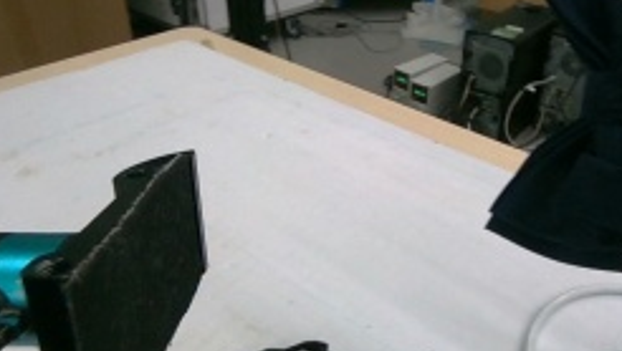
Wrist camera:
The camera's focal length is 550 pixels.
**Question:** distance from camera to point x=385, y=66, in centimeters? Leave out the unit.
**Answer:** 229

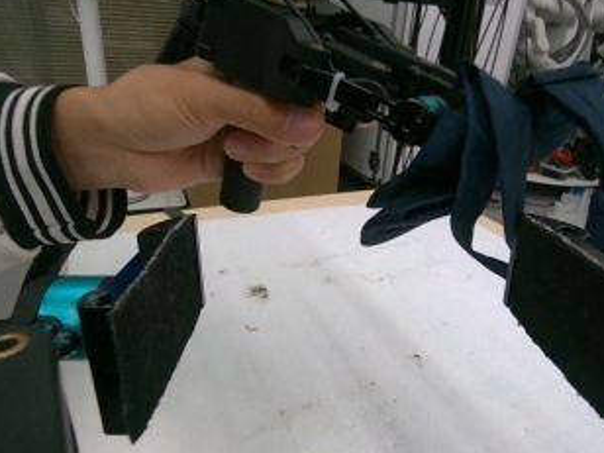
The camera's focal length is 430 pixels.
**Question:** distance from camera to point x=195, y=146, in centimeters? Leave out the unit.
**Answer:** 23

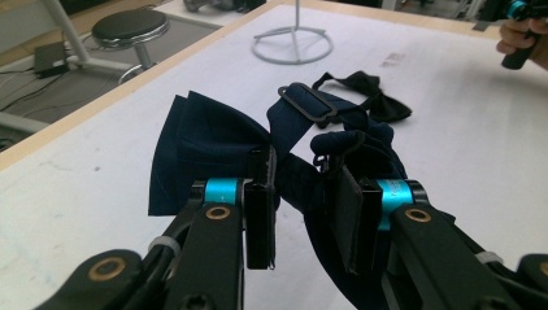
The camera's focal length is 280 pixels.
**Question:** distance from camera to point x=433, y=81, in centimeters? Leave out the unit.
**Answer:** 38

